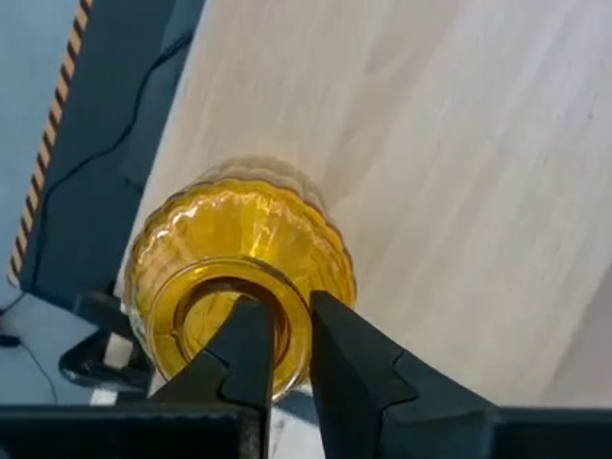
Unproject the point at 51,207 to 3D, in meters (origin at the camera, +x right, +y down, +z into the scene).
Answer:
(-0.725, -0.063, 1.271)

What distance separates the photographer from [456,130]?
0.199 metres

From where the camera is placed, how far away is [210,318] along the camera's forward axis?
0.111 metres

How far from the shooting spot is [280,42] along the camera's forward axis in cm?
20.0

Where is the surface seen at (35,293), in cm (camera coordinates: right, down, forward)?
(-79.7, 18.9, 130.5)

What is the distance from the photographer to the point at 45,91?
4.067 feet

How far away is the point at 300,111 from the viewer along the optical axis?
202 mm

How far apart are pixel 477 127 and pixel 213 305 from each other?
0.453 feet

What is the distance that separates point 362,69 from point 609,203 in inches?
4.33

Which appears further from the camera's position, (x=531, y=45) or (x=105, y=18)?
(x=105, y=18)

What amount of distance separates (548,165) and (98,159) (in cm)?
124.8

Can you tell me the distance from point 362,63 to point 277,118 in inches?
1.62

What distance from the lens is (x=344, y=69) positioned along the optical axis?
0.199 metres

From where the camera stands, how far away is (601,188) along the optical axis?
19.6 centimetres

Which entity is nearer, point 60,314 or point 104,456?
point 104,456

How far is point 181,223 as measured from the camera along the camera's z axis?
121mm

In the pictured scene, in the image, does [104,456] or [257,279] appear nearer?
[104,456]

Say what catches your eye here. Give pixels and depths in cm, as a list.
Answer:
- yellow vase (238,273): 10.9 cm
